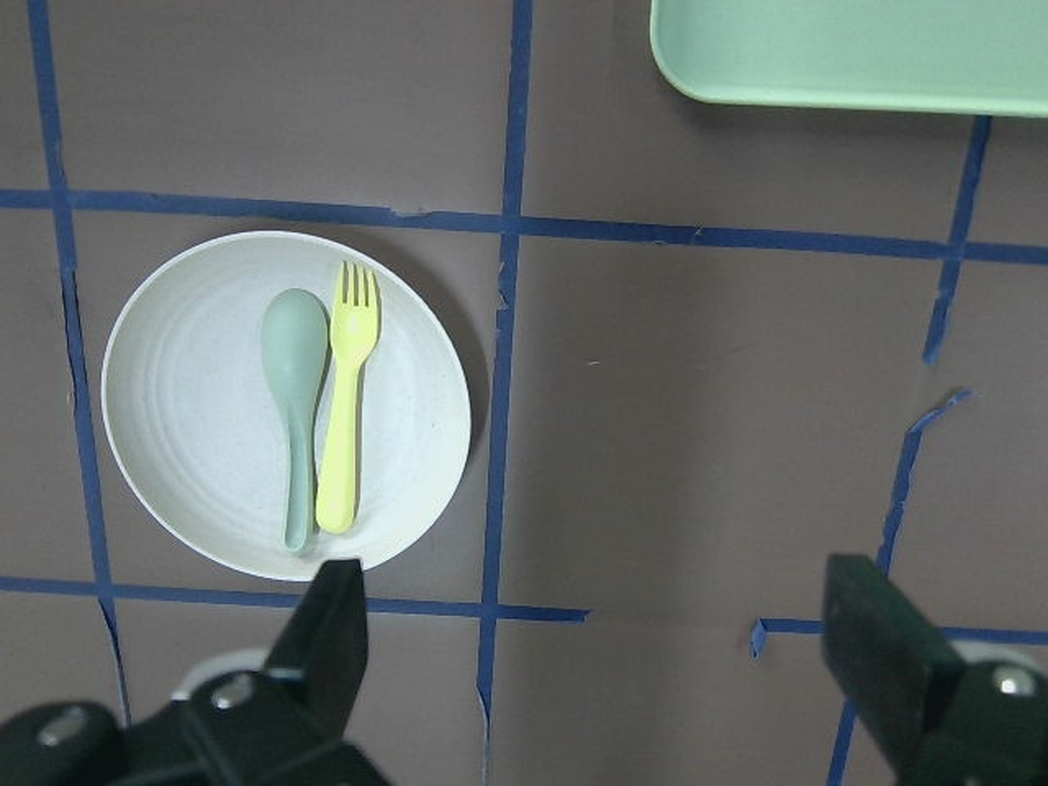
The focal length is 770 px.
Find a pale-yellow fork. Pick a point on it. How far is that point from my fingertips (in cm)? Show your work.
Where the fingertips would meet: at (592, 576), depth ≈ 15.9 cm
Pale-yellow fork: at (344, 411), depth ≈ 43.0 cm
Forward = object depth − fingertip depth = 43.0 − 15.9 = 27.1 cm
Right of the fingertips ≈ -11.9 cm
Down from the fingertips ≈ -2.7 cm
Total distance = √(forward² + right² + down²) = √(27.1² + (-11.9)² + (-2.7)²) = 29.7 cm
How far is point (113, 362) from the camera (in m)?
0.408
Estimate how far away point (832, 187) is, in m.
0.402
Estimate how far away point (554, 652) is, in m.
0.487
